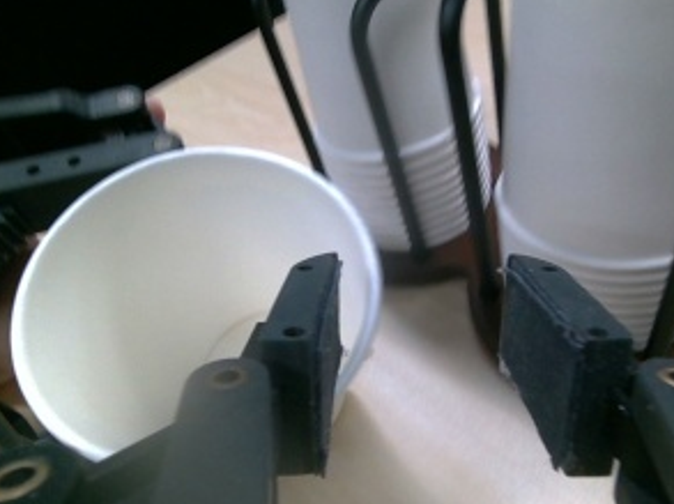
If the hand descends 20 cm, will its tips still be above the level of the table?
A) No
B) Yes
A

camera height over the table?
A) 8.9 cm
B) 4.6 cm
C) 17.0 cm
C

